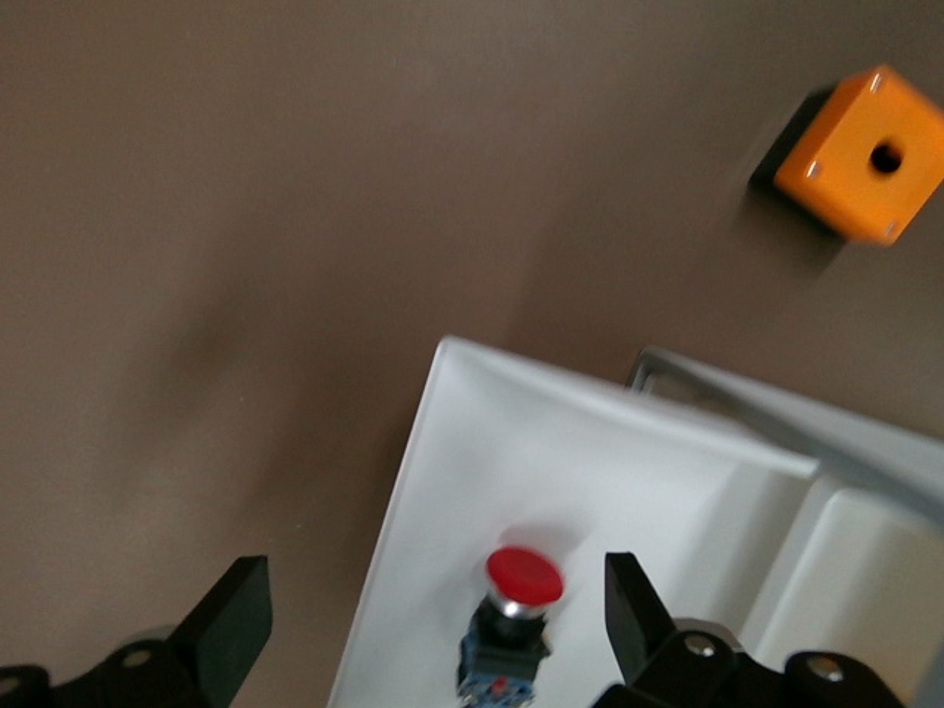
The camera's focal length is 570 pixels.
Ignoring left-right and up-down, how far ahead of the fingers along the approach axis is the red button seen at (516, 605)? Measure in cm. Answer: 9.8
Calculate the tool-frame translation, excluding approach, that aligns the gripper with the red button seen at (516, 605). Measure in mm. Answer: 31 right, 70 down
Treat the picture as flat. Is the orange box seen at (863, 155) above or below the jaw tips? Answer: above
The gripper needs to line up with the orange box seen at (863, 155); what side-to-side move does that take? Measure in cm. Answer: 24.8 right
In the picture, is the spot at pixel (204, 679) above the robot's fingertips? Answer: no
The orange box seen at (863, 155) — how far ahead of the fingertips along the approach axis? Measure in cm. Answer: 19.6
